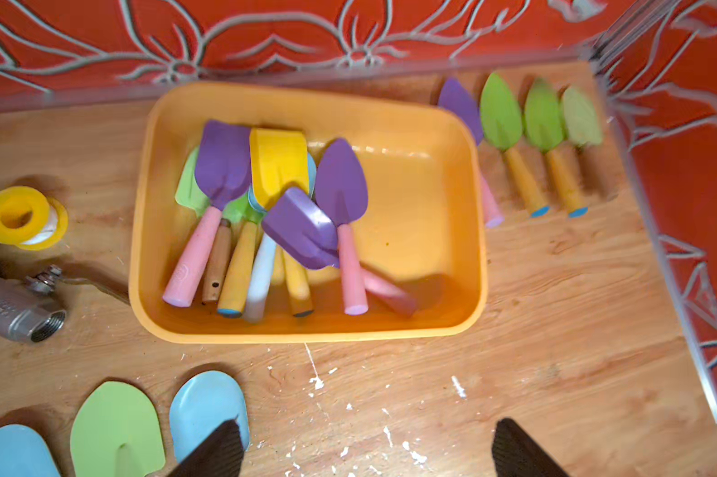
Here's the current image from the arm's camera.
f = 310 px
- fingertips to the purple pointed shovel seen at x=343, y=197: 305 millimetres
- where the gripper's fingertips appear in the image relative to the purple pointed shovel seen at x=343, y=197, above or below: below
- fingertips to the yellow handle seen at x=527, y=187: 431 millimetres
